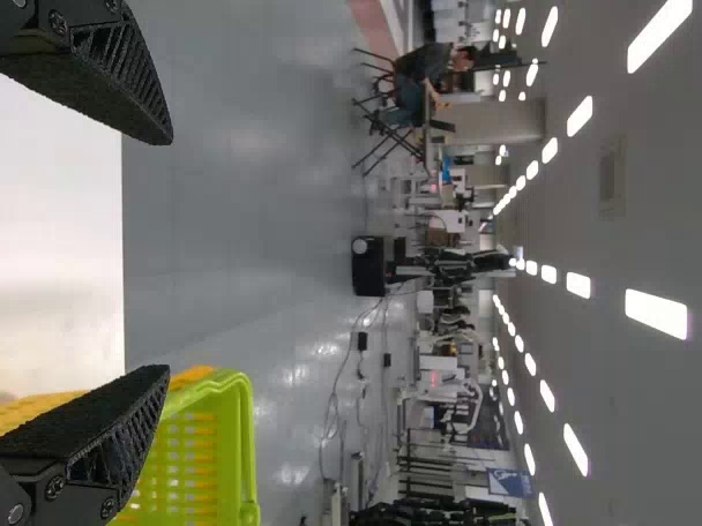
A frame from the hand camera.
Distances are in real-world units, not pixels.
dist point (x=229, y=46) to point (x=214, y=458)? About 2.187 metres apart.
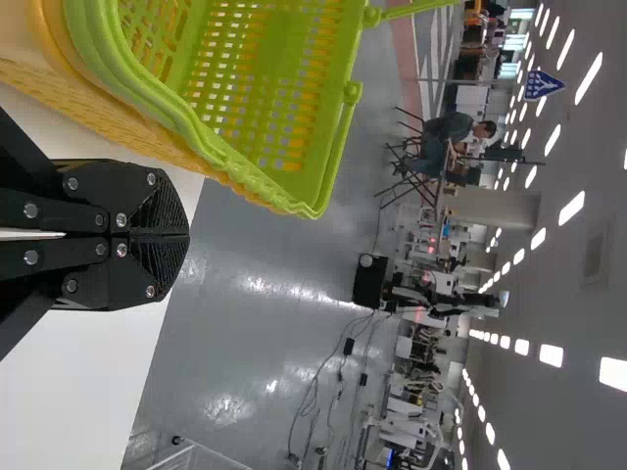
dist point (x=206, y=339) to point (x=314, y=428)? About 2.580 metres apart.
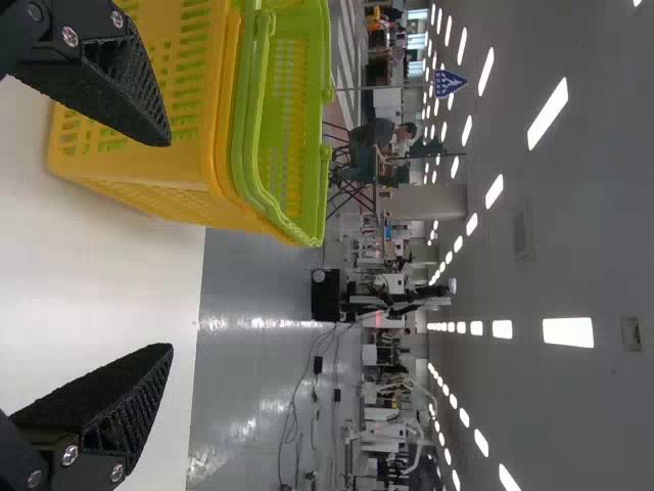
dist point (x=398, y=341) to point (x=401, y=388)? About 0.941 metres apart.
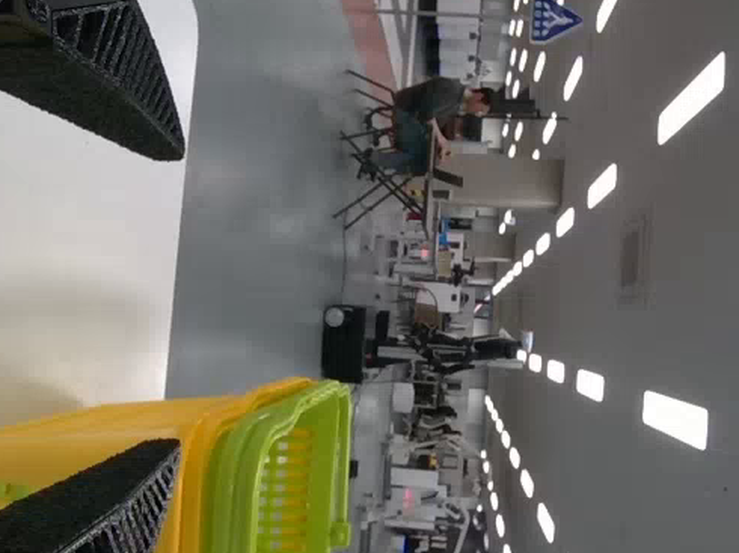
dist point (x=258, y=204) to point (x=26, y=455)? About 2.745 metres apart.
